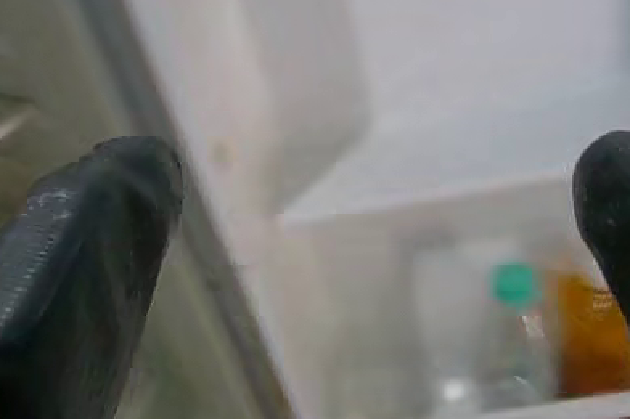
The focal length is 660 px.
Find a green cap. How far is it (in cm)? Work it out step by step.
Location: (516, 284)
Edge pixels: (492, 284), (539, 284)
Size in pixels = 539 - 492 = 47 px
Real size: about 3.2 cm
Distance from the camera = focal length * real size / size in pixels = 660 * 3.2 / 47 = 44.9 cm
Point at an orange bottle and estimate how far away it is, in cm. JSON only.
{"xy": [598, 352], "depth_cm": 49.7}
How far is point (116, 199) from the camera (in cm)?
7.7
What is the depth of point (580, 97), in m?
0.402
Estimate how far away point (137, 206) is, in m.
0.083
